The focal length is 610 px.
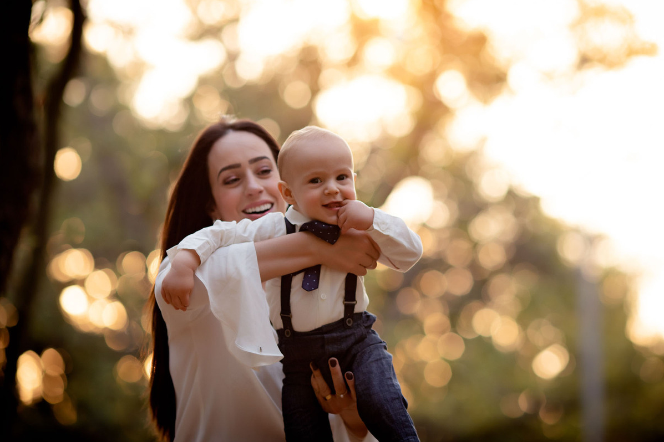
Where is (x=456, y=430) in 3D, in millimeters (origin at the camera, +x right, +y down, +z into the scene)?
(3275, 5494, 16033)

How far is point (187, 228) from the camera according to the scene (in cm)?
333

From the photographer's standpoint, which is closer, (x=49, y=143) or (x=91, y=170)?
(x=49, y=143)

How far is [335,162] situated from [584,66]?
11282 millimetres

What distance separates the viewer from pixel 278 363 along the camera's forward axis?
9.93 feet

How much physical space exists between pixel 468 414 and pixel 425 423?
42.9 inches

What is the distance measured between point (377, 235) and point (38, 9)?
2.80 metres

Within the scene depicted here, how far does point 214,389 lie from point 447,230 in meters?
12.8

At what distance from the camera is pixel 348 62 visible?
12.7 m

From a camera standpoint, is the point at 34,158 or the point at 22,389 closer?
the point at 34,158

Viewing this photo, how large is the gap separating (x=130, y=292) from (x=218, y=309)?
10806 millimetres

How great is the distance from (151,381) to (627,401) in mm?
17953

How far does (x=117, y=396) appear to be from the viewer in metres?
12.8

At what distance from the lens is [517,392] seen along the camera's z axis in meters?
16.3

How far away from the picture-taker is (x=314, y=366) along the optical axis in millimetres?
2456

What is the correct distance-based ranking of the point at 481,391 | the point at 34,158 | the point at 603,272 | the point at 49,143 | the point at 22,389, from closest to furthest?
1. the point at 34,158
2. the point at 49,143
3. the point at 22,389
4. the point at 481,391
5. the point at 603,272

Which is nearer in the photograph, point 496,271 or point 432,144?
point 432,144

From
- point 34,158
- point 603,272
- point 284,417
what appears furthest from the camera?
point 603,272

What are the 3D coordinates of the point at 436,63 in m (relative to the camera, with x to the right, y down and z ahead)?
(2.13, -3.22, 12.46)

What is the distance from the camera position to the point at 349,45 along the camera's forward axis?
12665 millimetres

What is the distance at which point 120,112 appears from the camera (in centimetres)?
1290

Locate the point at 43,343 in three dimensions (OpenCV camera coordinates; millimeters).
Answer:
(-5989, 2539, 12602)

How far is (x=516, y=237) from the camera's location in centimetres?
1695
